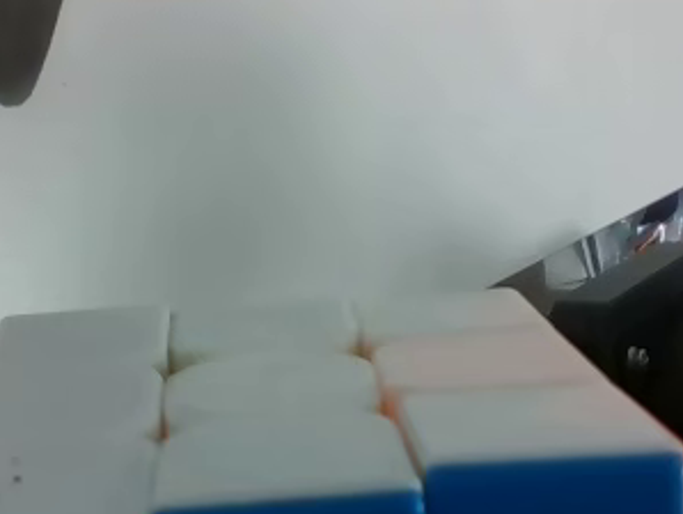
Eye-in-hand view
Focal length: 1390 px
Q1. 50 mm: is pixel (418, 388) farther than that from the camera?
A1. Yes

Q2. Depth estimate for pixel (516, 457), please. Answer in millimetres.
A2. The depth is 101 mm.

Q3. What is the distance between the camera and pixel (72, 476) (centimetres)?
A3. 10.8 cm or so.

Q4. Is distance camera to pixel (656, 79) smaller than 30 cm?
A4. No

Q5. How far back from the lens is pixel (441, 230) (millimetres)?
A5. Looks like 579 mm.

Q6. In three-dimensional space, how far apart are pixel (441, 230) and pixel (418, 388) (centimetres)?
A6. Approximately 46.3 cm.

